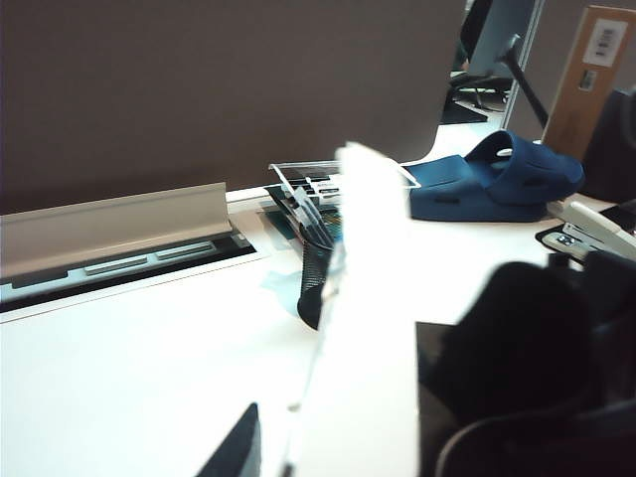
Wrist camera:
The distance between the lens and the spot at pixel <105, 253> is 53.5 centimeters.
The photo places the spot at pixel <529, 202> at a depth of 67.6 centimeters.
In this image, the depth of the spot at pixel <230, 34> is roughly 54.2 centimeters.
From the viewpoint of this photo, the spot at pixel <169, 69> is 52.5 centimeters away.
